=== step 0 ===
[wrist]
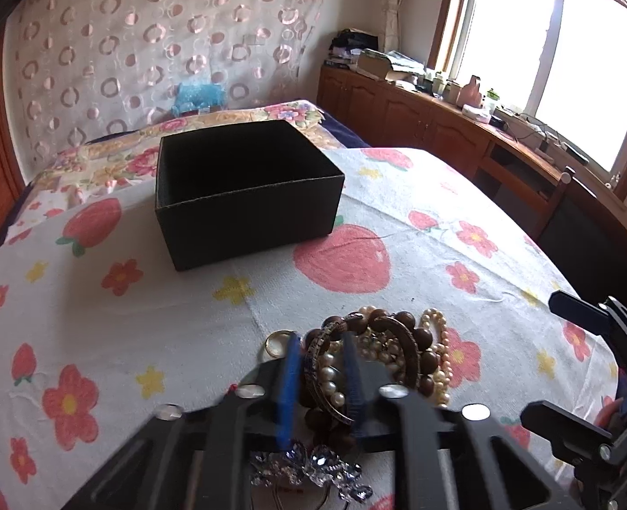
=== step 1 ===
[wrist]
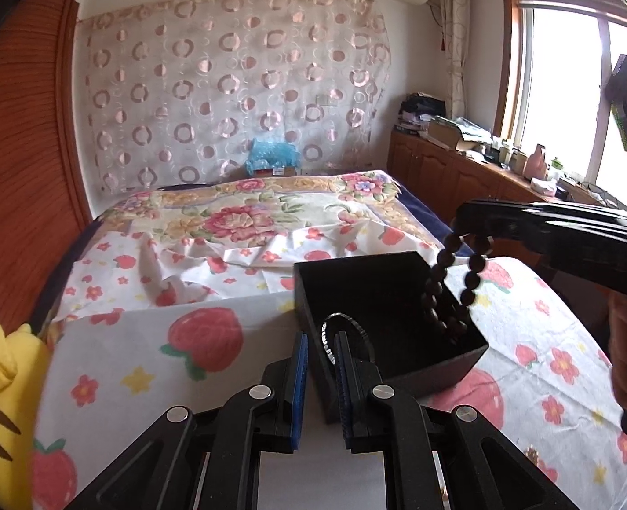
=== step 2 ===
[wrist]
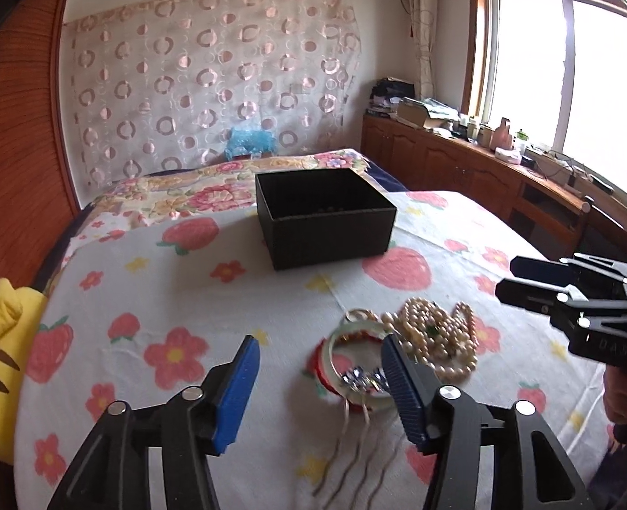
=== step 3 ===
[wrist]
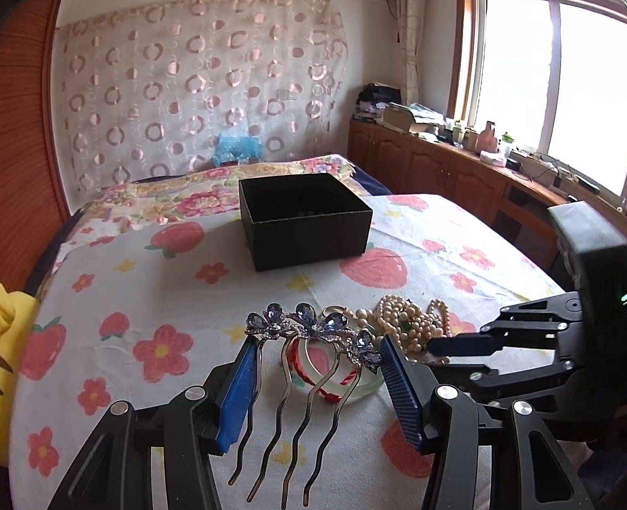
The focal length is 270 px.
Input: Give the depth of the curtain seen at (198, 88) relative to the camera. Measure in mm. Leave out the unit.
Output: 1570
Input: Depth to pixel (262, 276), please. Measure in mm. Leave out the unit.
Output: 269
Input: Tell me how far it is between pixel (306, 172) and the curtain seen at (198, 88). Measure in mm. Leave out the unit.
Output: 1121
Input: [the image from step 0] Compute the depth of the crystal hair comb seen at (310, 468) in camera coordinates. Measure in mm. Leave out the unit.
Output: 88
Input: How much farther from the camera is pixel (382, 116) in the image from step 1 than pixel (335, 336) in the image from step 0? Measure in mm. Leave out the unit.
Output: 1806
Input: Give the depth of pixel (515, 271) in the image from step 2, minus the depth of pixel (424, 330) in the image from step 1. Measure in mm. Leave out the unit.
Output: -61
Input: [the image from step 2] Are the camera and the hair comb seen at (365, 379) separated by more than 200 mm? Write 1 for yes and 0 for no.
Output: 0
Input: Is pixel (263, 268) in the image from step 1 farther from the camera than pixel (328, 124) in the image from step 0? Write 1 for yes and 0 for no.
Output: 0
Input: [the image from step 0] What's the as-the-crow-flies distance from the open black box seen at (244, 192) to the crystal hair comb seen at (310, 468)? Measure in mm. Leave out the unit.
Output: 150
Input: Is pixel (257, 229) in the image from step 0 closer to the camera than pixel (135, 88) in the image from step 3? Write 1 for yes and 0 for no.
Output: 1
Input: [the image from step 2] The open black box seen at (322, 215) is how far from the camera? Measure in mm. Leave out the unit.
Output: 240
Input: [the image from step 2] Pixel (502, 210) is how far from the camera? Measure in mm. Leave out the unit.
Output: 1134
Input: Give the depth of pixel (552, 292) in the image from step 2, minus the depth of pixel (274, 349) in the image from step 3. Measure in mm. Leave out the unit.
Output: -84
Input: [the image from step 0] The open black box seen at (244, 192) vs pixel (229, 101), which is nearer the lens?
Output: open black box seen at (244, 192)
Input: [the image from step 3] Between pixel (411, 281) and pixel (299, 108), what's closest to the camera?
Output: pixel (411, 281)
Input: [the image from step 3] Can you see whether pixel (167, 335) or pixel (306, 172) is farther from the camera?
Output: pixel (306, 172)
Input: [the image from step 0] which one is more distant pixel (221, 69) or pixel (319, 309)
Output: pixel (221, 69)
